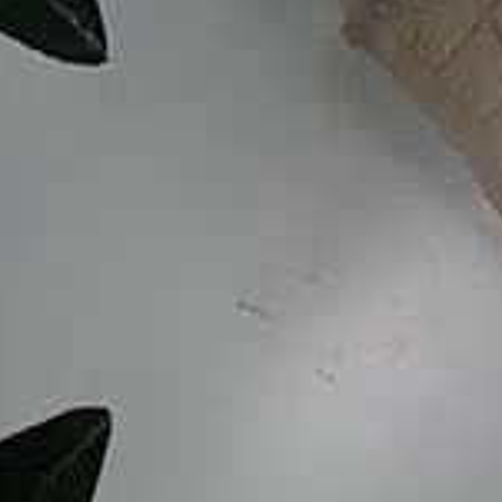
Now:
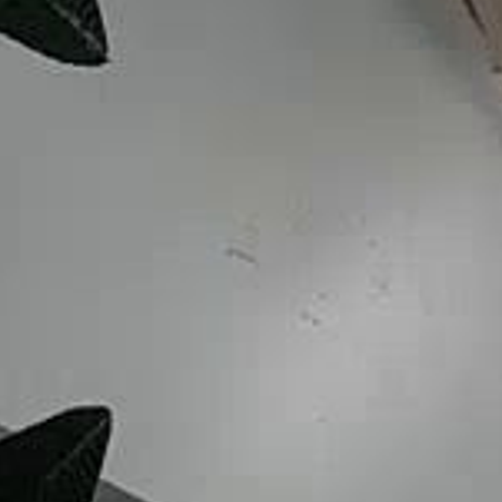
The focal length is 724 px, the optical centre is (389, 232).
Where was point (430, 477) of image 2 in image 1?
out of view
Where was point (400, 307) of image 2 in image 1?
[418, 366]
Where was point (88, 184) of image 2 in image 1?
[91, 233]
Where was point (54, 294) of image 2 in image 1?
[54, 344]
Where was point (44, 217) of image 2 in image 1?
[46, 266]
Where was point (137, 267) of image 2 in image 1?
[142, 319]
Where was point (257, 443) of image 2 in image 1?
out of view
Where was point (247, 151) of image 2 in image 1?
[260, 202]
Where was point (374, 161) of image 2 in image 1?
[393, 215]
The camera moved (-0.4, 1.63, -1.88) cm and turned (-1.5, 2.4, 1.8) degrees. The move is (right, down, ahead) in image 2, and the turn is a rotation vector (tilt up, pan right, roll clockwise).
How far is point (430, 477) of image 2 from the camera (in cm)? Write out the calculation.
Same point in image 1: out of view, so can't triangulate
Depth: about 42.2 cm
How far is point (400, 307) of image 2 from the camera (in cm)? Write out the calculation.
Same point in image 1: (418, 366)
Lens distortion: small
With the camera's turn undone = (418, 366) rotated by (1.5, -2.4, -1.8) degrees = (391, 346)
Parallax in y = 346 - 307 = 39 px
Pixels from centre = 346 - 232 = 114 px
Depth = (focal length * move down - pixels from centre * move ahead) / parallax = (724 * 1.63 - 114 * (-1.88)) / 39 = (1180.12 - (-214.32)) / 39 = 1394.44 / 39 = 35.8 cm
